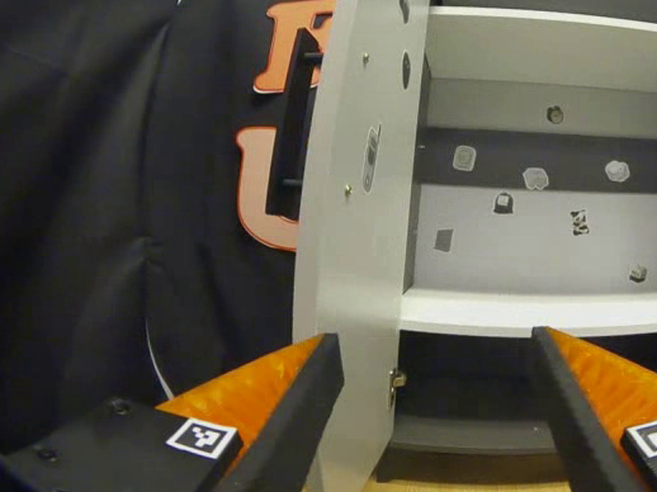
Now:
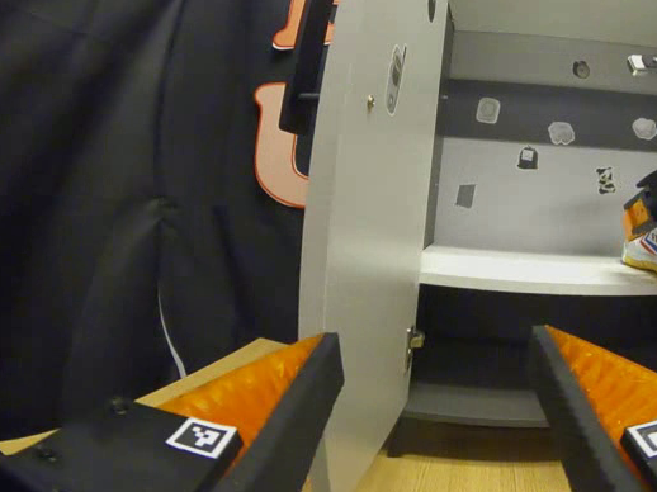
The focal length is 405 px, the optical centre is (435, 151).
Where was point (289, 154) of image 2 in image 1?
[270, 198]
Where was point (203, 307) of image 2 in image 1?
[191, 343]
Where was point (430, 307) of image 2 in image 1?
[410, 351]
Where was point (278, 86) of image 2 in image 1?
[260, 130]
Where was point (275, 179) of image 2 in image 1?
[258, 222]
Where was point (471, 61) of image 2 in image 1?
[447, 108]
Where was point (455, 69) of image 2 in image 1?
[432, 116]
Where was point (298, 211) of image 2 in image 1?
[283, 251]
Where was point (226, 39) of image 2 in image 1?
[208, 80]
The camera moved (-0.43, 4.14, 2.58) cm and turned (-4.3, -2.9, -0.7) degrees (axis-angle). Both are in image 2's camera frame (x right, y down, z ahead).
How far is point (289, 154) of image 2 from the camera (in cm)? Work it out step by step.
Match in image 1: (270, 198)
Lens distortion: too large to triangulate
Depth ≈ 93.4 cm
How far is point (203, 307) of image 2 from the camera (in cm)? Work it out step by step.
Match in image 1: (191, 343)
Lens distortion: too large to triangulate
Depth ≈ 86.6 cm
